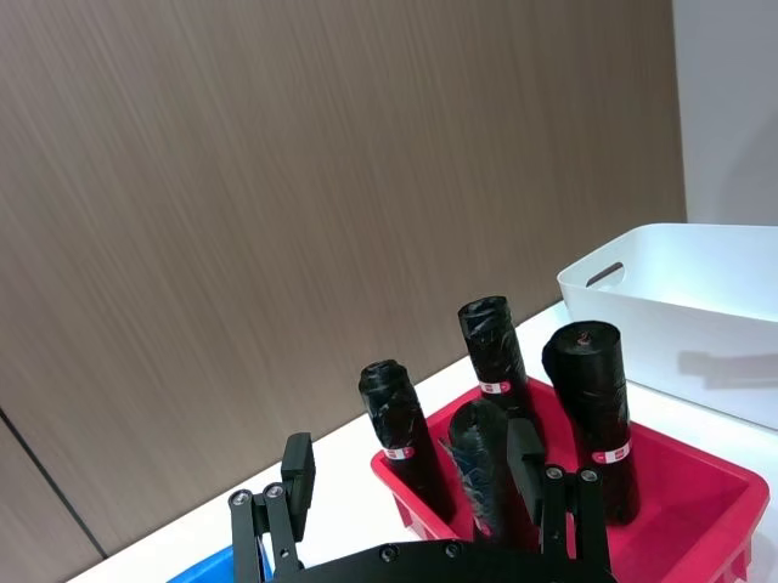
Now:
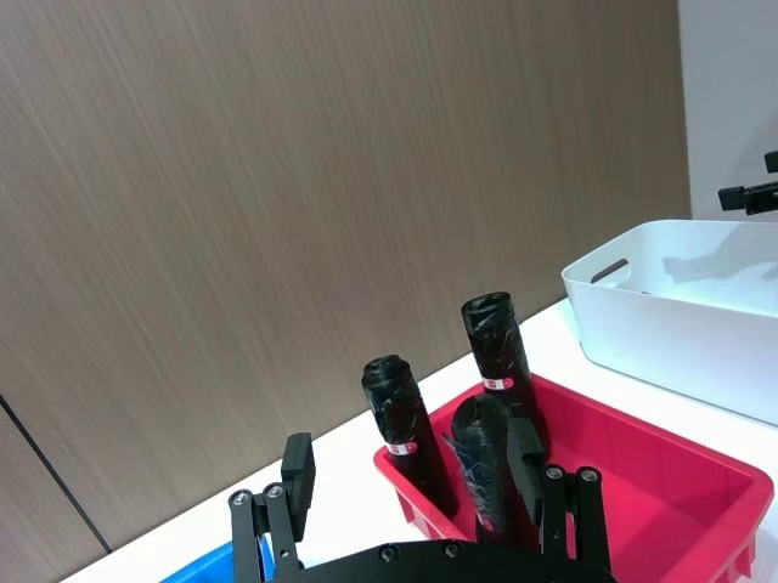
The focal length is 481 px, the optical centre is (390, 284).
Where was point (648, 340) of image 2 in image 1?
[644, 344]
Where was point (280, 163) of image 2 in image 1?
[277, 167]
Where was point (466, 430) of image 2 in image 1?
[463, 435]
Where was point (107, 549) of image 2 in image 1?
[103, 555]
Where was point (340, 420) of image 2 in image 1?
[338, 423]
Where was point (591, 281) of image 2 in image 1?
[586, 284]
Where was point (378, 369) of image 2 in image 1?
[375, 374]
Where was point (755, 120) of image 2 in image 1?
[749, 124]
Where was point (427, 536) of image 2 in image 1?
[425, 539]
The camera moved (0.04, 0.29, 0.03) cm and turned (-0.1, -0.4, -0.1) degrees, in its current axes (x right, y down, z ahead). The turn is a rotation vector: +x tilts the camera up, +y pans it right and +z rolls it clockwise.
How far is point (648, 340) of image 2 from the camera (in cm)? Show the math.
In image 1: (644, 344)
Lens distortion: small
Without the rotation = (644, 344) rotated by (0.1, 0.4, 0.1) degrees = (648, 344)
Shift in y = 344 − 340 = 4 px, too small to triangulate
Depth ≈ 48.1 cm
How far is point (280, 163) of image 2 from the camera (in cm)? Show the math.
In image 1: (277, 167)
Lens distortion: small
Without the rotation = (277, 167) rotated by (0.1, 0.4, 0.1) degrees = (281, 166)
Shift in y = 166 − 163 = 3 px, too small to triangulate
Depth ≈ 52.5 cm
